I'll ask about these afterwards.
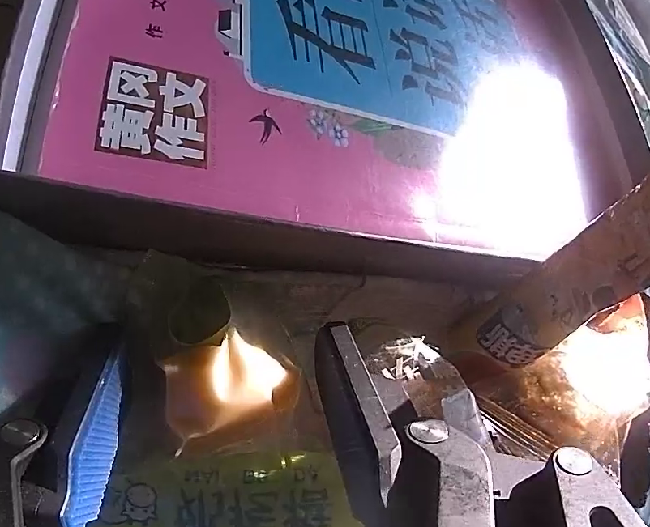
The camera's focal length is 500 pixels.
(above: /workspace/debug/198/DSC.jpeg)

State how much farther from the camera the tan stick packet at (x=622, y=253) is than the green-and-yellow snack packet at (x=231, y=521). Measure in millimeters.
roughly 23 mm
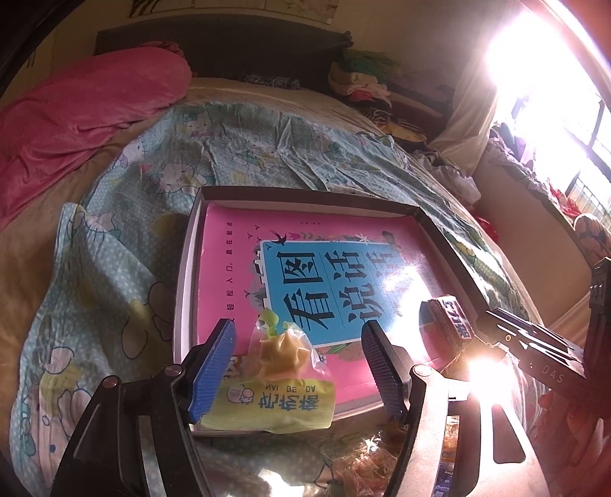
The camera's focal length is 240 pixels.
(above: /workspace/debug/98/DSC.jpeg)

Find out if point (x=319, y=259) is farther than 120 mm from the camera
yes
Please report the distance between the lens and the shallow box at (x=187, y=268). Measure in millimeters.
roughly 173 mm
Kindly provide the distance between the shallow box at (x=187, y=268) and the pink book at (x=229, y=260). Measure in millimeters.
roughly 43 mm
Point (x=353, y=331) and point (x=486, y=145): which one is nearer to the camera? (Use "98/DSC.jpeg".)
point (x=353, y=331)
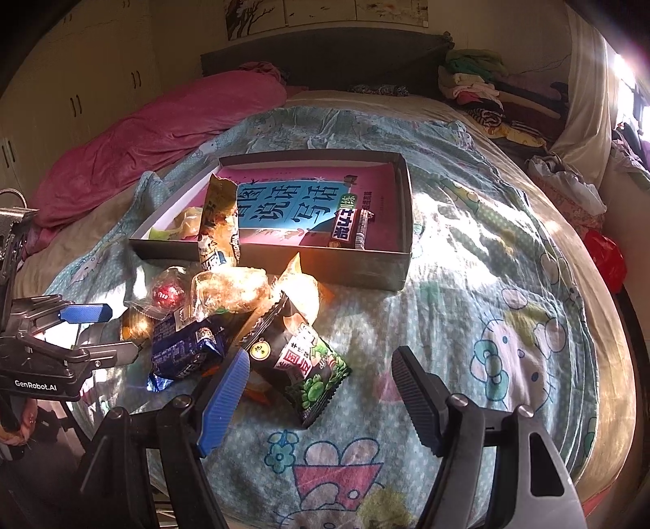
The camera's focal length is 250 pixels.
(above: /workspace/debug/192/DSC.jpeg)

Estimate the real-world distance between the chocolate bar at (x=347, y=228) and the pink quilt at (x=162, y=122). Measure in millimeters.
roughly 733 mm
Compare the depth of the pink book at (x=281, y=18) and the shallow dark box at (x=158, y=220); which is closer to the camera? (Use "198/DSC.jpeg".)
the shallow dark box
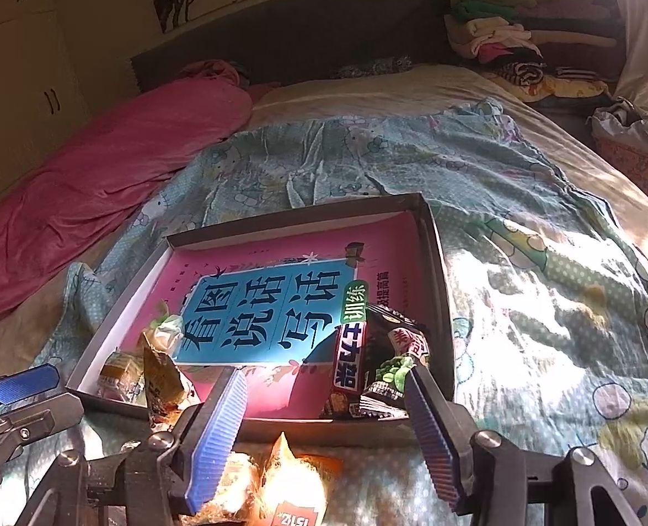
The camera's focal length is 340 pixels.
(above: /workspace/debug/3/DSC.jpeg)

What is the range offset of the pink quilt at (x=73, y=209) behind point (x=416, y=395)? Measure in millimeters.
roughly 454 mm
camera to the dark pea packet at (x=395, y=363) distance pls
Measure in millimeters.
roughly 163 mm
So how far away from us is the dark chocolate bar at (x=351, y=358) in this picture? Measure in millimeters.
roughly 194 mm
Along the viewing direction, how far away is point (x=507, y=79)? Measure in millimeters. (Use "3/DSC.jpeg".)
roughly 1151 mm
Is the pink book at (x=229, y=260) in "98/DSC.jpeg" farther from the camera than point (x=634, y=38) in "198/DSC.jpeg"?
no
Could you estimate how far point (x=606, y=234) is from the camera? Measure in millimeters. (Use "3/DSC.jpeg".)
roughly 236 mm
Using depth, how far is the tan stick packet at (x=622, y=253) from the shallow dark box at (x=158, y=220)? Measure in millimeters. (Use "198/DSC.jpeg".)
roughly 119 mm
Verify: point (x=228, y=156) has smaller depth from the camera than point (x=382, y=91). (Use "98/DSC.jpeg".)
yes
